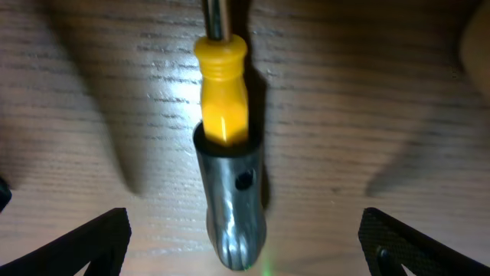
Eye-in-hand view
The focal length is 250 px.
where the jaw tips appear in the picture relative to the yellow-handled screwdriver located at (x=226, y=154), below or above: Below.
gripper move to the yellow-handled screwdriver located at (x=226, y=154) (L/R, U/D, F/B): 4 mm left, then 42 mm up, then 19 mm back.
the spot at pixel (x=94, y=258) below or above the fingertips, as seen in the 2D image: Below.
